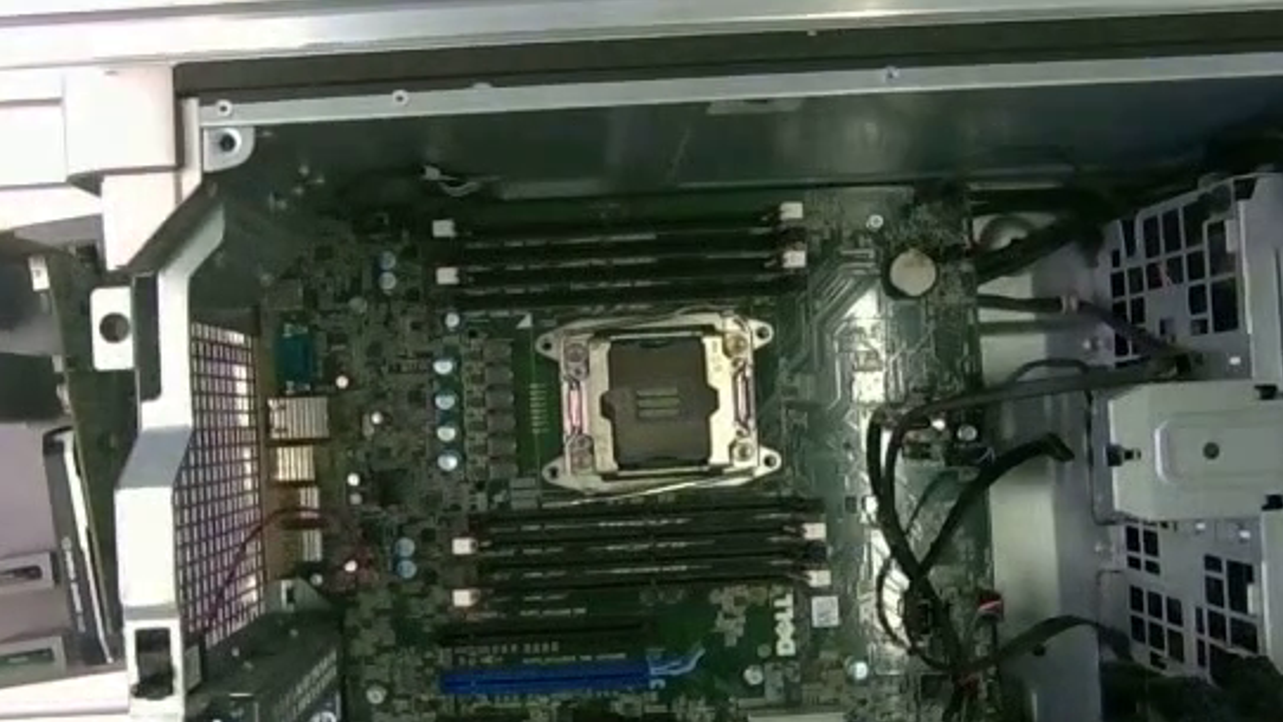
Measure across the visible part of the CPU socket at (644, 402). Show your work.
True span ≈ 8.2 cm
Edges: (565, 407), (754, 396)
Apparent span = sqrt((754 - 565)^2 + (407 - 396)^2) = 189 px
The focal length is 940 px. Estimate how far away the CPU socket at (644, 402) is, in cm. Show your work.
Distance = focal length * true span / apparent span = 940 * 8.2 / 189 = 40.8 cm
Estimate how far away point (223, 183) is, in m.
0.275
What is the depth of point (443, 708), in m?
0.406
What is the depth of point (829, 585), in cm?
40.5
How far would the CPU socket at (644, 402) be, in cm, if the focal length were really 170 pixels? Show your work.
Distance = focal length * true span / apparent span = 170 * 8.2 / 189 = 7.4 cm
